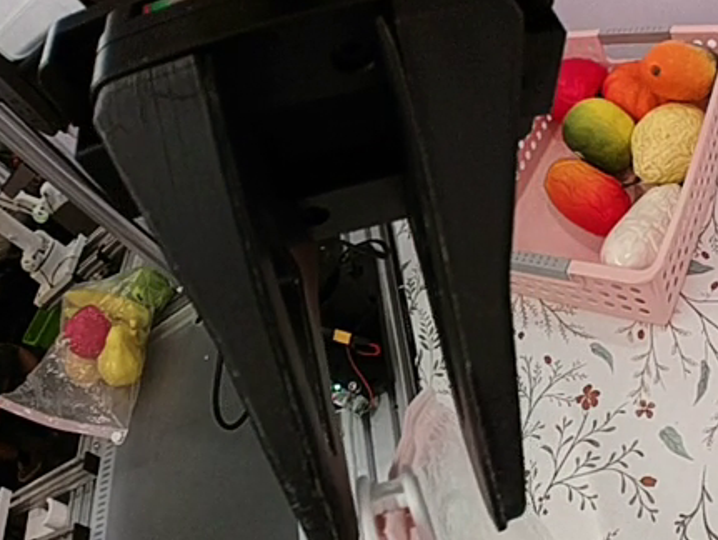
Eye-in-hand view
Question: Is the distance from the camera to point (550, 85) smaller than the distance from the camera to point (229, 95)?
A: No
B: Yes
Answer: A

Question: Work out how far point (167, 82) is from the camera's viewpoint.
A: 1.4 inches
B: 3.1 inches
C: 2.1 inches
Answer: B

Question: Say which is more distant from the camera: point (645, 2) or point (595, 269).
A: point (595, 269)
B: point (645, 2)
Answer: B

Question: What is the true 3D distance from point (550, 85) to point (645, 2)?
A: 15.5 inches
B: 24.3 inches
C: 38.0 inches
Answer: B

Question: Which one's nearer, point (352, 332) or point (433, 74)?
A: point (352, 332)
B: point (433, 74)
Answer: B

Question: Let me check the distance from point (352, 332) to point (229, 95).
A: 18.4 inches
B: 11.0 inches
Answer: A

Question: Next, the distance between point (595, 269) and point (167, 82).
A: 2.9 inches
B: 6.2 inches
C: 13.2 inches
Answer: C

